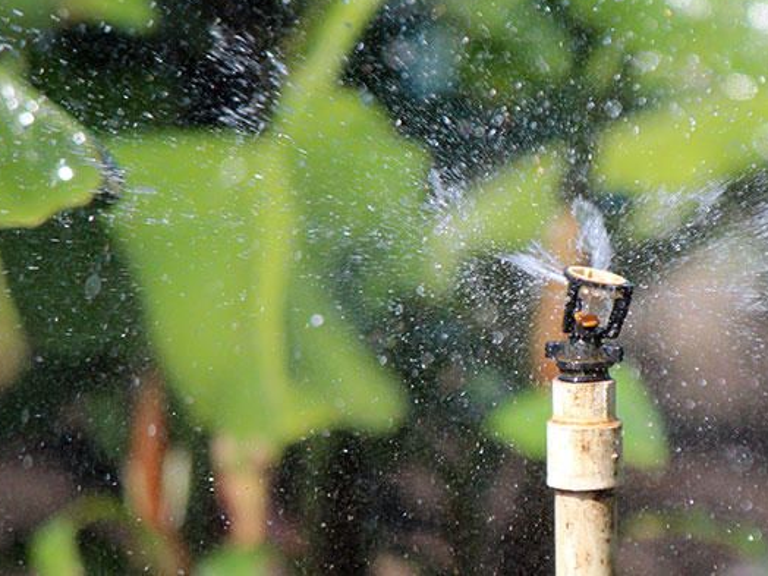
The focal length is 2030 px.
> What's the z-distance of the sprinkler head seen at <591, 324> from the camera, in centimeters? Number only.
77.6
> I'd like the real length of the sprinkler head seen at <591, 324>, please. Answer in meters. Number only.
0.044
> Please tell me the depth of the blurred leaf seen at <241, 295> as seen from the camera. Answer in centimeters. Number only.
101.5
